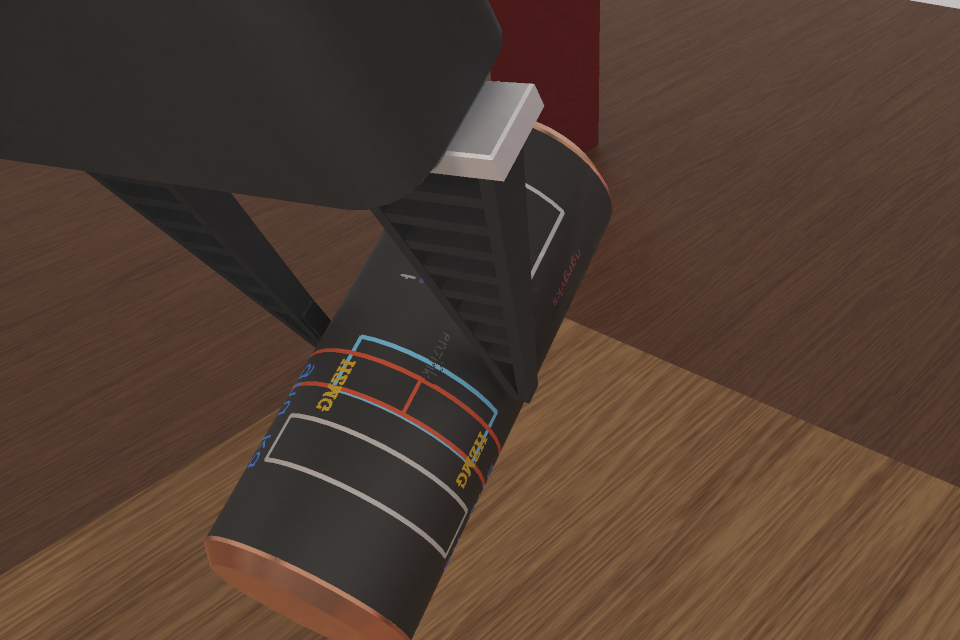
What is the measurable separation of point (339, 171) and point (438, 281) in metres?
0.064

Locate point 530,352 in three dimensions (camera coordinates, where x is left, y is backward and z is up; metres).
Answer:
(-0.011, -0.244, -0.007)

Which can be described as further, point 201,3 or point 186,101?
point 186,101

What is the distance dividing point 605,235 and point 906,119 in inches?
44.32

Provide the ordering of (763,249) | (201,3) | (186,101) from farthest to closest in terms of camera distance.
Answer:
(763,249)
(186,101)
(201,3)

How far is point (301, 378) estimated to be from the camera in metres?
0.263

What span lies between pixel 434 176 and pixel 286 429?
85 mm

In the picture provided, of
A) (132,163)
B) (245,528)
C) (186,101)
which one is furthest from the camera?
(245,528)

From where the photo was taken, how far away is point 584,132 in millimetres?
3076

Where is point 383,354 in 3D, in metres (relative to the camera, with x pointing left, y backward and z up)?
(0.022, -0.253, -0.008)

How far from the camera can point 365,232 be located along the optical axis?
2770 millimetres

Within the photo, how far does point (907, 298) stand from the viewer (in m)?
2.392

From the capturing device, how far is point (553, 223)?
275 mm

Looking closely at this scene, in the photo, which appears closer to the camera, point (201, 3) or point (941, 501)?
point (201, 3)

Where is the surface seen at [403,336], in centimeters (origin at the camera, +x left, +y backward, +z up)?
(1.8, -25.5, -0.4)

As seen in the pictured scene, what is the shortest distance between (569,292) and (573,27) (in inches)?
106.83

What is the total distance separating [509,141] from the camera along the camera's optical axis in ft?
0.563

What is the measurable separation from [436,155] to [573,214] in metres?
0.115

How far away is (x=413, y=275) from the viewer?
0.263m

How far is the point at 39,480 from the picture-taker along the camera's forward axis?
2015 millimetres

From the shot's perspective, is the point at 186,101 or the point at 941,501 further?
the point at 941,501

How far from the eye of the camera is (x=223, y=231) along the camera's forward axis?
0.252 meters

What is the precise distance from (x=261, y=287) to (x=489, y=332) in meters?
0.067
